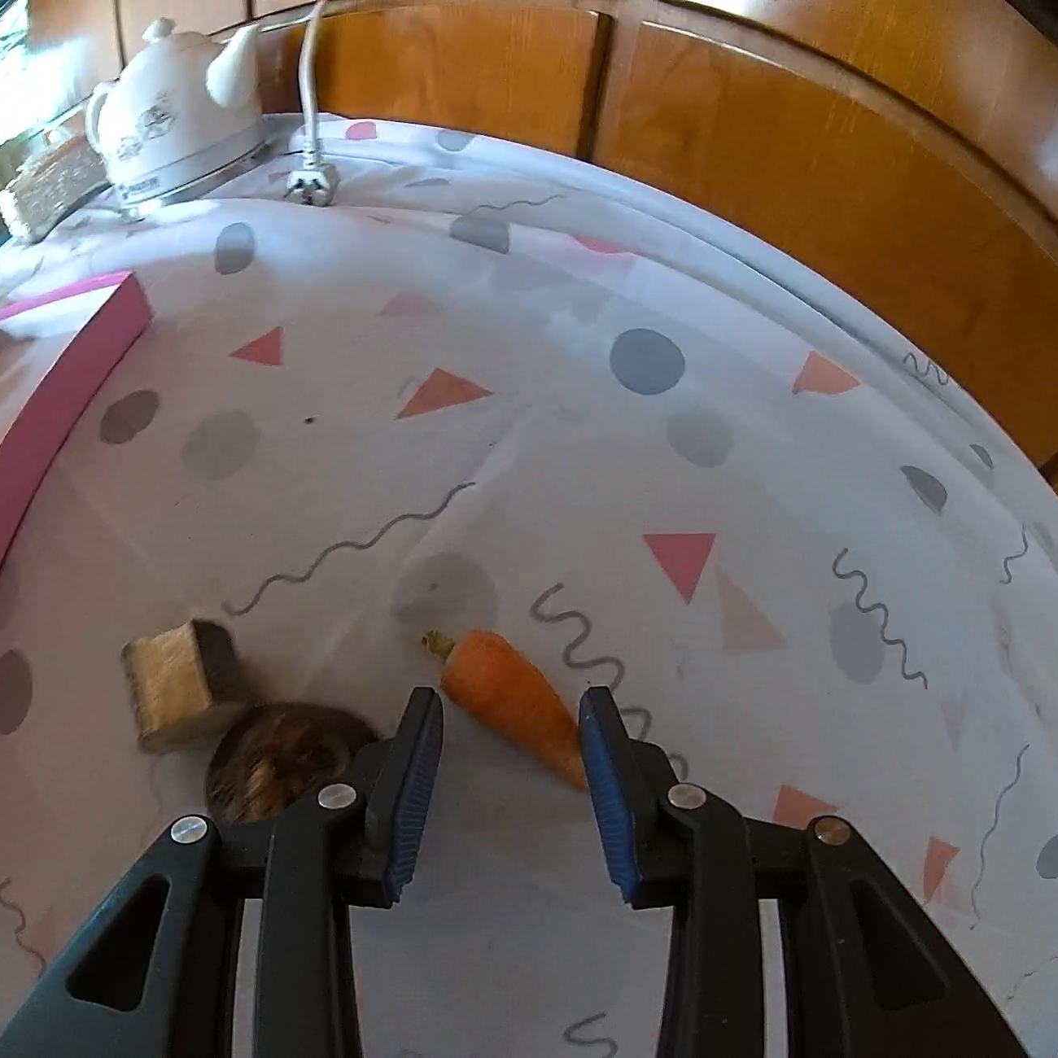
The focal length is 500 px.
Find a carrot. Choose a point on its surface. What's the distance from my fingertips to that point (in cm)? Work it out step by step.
Where the fingertips would meet: at (512, 706), depth ≈ 12.9 cm
Carrot: at (489, 677), depth ≈ 12.2 cm
Forward = object depth − fingertip depth = 12.2 − 12.9 = -0.7 cm
Right of the fingertips ≈ -0.6 cm
Down from the fingertips ≈ -0.9 cm
Distance = √(forward² + right² + down²) = √((-0.7)² + (-0.6)² + (-0.9)²) = 1.3 cm
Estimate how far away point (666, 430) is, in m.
0.179
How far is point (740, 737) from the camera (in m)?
0.134
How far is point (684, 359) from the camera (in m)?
0.184
